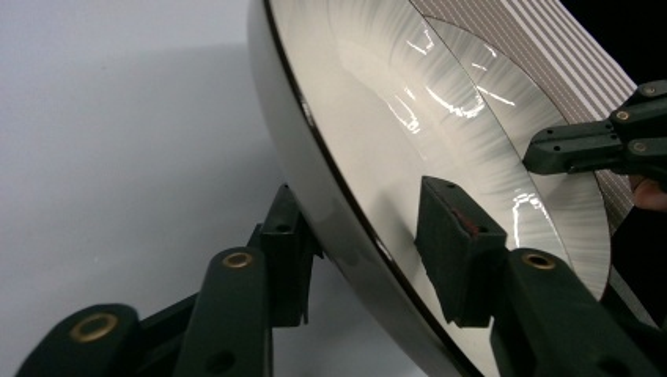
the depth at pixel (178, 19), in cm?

18.0 centimeters

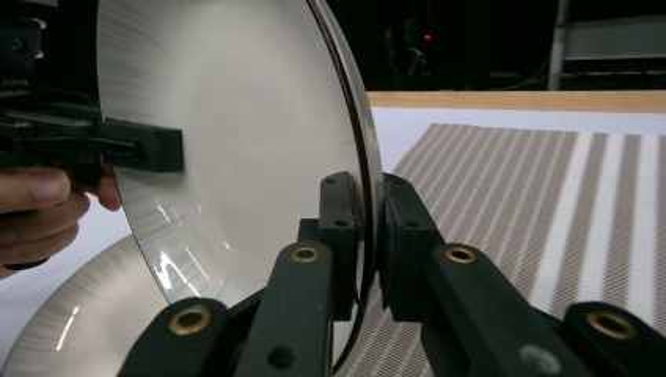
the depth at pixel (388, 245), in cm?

8.1 centimeters

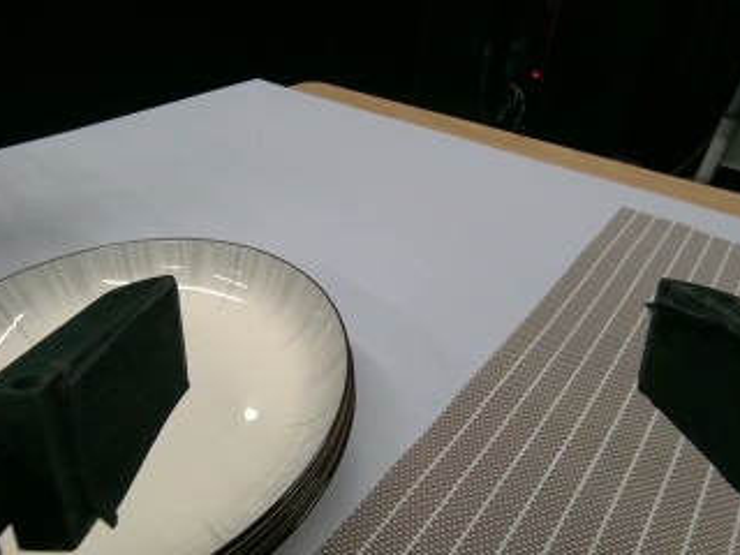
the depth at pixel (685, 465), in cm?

20.6 centimeters

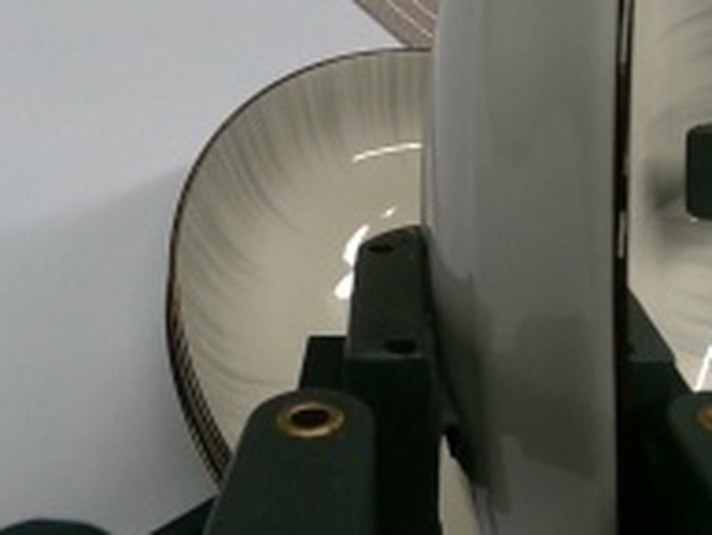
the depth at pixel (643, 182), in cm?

18.7 centimeters

